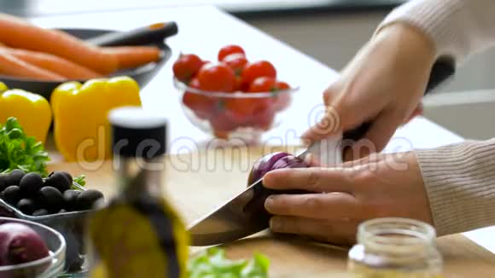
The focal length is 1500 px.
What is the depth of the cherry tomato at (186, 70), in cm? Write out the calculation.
Endpoints: (195, 54), (177, 79)
Real size ≈ 3.2 cm
Size in the image = sqrt((195 - 177)^2 + (79 - 54)^2) = 31 px
Distance from the camera = focal length * real size / size in the image = 1500 * 3.2 / 31 = 154.8 cm
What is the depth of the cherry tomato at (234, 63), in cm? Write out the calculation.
Endpoints: (223, 57), (240, 72)
Real size ≈ 2.4 cm
Size in the image = sqrt((240 - 223)^2 + (72 - 57)^2) = 23 px
Distance from the camera = focal length * real size / size in the image = 1500 * 2.4 / 23 = 156.5 cm
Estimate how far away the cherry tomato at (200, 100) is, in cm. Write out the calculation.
Endpoints: (189, 85), (211, 112)
Real size ≈ 3.6 cm
Size in the image = sqrt((211 - 189)^2 + (112 - 85)^2) = 35 px
Distance from the camera = focal length * real size / size in the image = 1500 * 3.6 / 35 = 154.3 cm
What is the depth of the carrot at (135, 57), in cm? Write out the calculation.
Endpoints: (103, 51), (160, 49)
Real size ≈ 6.4 cm
Size in the image = sqrt((160 - 103)^2 + (51 - 49)^2) = 57 px
Distance from the camera = focal length * real size / size in the image = 1500 * 6.4 / 57 = 168.4 cm
